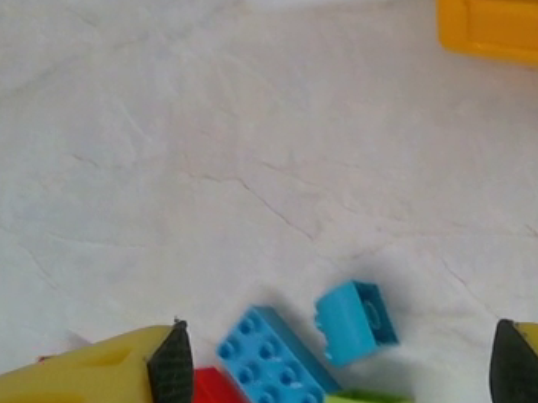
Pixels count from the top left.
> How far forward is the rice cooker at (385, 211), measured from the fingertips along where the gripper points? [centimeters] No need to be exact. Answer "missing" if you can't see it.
missing
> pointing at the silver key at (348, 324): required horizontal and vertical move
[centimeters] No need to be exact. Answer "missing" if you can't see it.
missing
